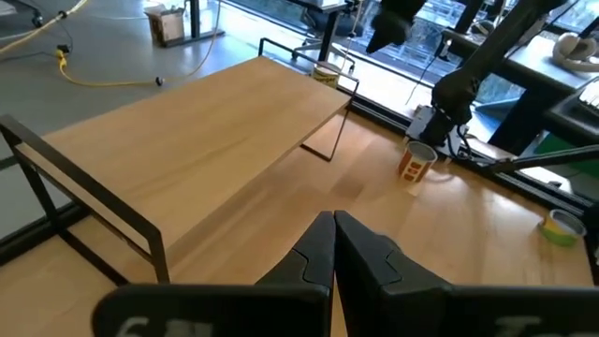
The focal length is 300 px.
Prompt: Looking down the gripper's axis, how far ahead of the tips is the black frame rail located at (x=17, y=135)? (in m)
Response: 0.165 metres.

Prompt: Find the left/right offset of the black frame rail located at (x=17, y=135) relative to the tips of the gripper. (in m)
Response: Left: 0.265 metres.

